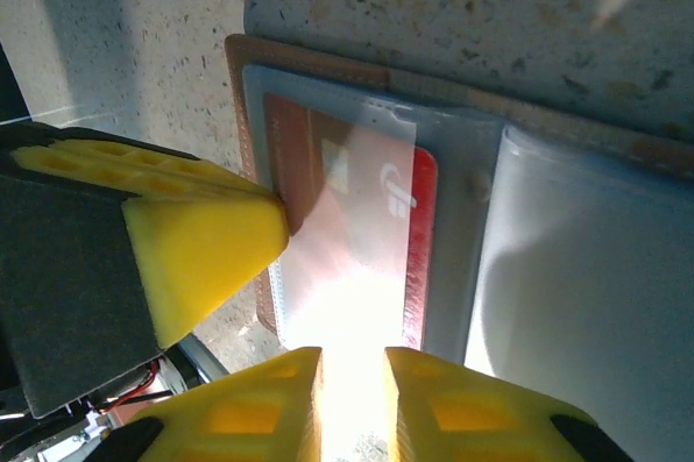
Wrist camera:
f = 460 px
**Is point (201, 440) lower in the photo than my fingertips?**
yes

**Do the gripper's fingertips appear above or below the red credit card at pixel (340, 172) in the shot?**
below

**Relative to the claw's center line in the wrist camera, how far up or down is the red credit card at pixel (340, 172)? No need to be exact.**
3 cm up

